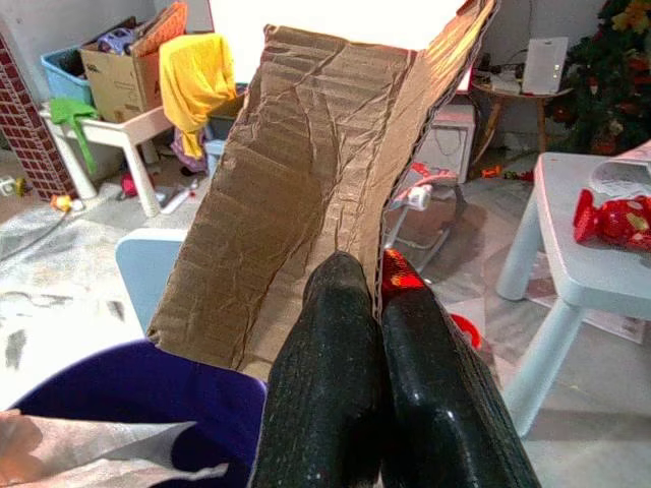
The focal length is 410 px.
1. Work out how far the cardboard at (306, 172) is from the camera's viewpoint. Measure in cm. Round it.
15 centimetres.
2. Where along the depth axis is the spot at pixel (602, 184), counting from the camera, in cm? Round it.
86 centimetres.
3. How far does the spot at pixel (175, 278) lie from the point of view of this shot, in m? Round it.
0.14 metres.
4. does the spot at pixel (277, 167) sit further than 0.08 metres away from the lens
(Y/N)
Y.
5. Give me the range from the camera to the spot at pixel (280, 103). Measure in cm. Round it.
16 centimetres.
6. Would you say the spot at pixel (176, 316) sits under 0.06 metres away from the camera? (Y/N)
N.
